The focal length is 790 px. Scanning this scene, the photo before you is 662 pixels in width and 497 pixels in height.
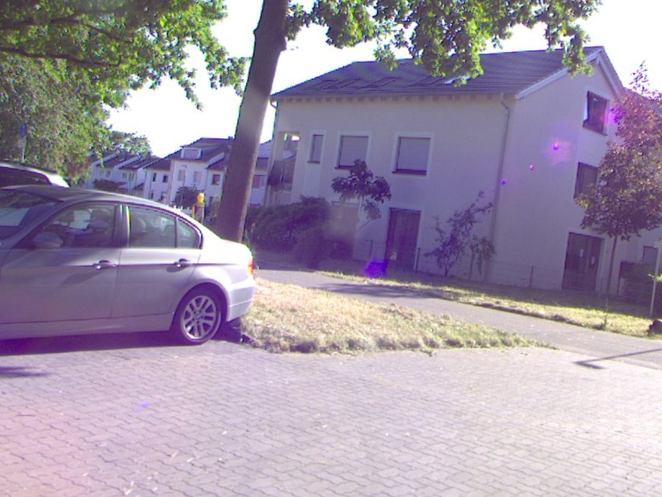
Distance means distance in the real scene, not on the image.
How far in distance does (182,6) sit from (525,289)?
51.9 ft

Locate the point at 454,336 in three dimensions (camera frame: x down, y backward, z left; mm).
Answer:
(1186, -10989, -1741)

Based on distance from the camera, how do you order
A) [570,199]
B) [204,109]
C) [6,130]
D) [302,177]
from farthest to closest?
1. [6,130]
2. [302,177]
3. [570,199]
4. [204,109]

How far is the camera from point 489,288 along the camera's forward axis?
25.1m

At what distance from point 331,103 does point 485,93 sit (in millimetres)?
9332

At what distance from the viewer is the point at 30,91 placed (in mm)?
40384

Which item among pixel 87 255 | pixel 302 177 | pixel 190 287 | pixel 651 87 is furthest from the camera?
pixel 302 177

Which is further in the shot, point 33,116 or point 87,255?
point 33,116

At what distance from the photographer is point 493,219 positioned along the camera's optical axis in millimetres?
28580

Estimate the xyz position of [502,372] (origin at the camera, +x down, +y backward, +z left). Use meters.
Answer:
(1.39, -9.06, -2.00)

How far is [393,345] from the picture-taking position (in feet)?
32.2

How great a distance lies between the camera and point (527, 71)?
101 feet

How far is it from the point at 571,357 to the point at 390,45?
26.8ft

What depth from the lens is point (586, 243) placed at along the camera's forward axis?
36.5m

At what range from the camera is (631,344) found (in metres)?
13.4

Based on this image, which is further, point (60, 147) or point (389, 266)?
point (60, 147)

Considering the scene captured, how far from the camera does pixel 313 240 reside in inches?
1057

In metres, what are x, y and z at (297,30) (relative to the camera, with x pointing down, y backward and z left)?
(-4.49, -17.07, 0.69)

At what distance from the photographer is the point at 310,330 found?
31.7 ft

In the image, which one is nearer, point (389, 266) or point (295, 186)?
point (389, 266)

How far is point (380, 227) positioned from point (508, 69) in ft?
27.3

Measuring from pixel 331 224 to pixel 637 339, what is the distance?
45.6ft

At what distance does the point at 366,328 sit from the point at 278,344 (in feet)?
6.20
